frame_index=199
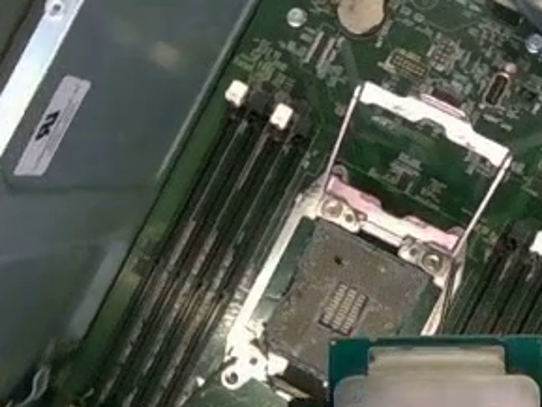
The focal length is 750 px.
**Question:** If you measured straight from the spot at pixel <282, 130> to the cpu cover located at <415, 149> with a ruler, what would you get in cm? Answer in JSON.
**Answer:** {"result_cm": 6}

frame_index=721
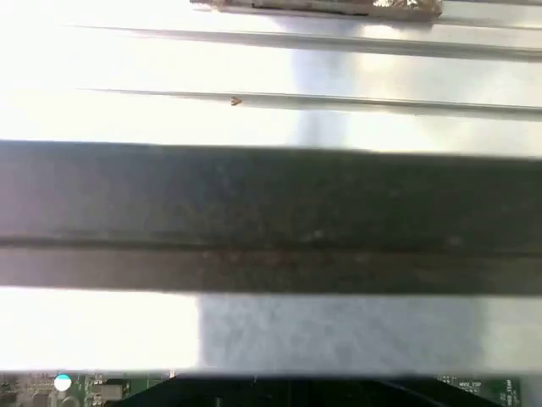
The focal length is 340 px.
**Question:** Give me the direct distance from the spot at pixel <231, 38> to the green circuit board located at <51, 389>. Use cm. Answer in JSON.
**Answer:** {"result_cm": 22}

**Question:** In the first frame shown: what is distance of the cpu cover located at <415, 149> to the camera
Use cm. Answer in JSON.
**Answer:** {"result_cm": 30}

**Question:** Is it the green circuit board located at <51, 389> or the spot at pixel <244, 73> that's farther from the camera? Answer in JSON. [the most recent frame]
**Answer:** {"result": "spot at pixel <244, 73>"}

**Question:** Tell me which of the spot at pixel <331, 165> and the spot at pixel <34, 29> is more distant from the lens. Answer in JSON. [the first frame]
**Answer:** {"result": "spot at pixel <331, 165>"}

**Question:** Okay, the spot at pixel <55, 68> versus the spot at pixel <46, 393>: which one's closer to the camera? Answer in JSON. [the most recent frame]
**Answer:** {"result": "spot at pixel <46, 393>"}

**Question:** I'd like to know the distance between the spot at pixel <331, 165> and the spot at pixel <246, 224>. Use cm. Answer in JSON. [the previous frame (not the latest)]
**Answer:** {"result_cm": 4}

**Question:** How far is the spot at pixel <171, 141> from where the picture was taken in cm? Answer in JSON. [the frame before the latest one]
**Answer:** {"result_cm": 31}

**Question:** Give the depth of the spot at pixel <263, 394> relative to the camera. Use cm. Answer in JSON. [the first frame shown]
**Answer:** {"result_cm": 32}

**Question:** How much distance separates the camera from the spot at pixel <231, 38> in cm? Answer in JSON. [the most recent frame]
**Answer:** {"result_cm": 21}

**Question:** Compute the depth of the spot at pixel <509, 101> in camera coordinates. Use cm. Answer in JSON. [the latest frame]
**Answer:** {"result_cm": 21}

